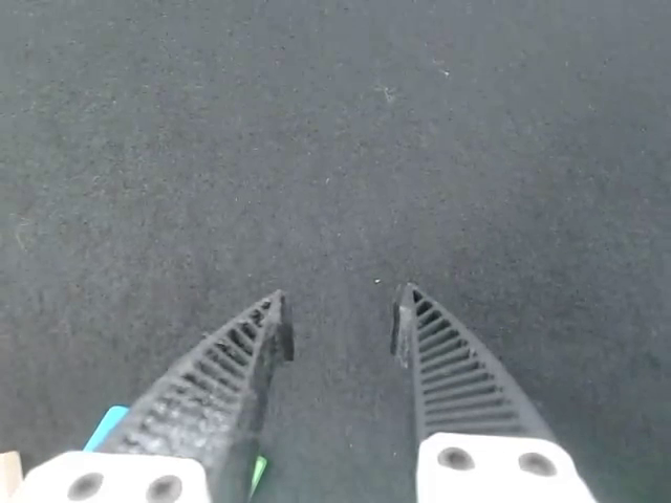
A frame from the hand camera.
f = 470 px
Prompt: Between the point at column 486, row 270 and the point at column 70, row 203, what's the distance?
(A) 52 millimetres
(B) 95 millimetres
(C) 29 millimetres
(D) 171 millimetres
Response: (D) 171 millimetres

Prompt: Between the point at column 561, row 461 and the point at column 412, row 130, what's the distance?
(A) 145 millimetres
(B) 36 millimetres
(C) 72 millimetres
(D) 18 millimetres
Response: (A) 145 millimetres

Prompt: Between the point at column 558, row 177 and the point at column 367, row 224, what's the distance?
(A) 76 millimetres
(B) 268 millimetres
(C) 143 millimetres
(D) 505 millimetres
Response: (A) 76 millimetres

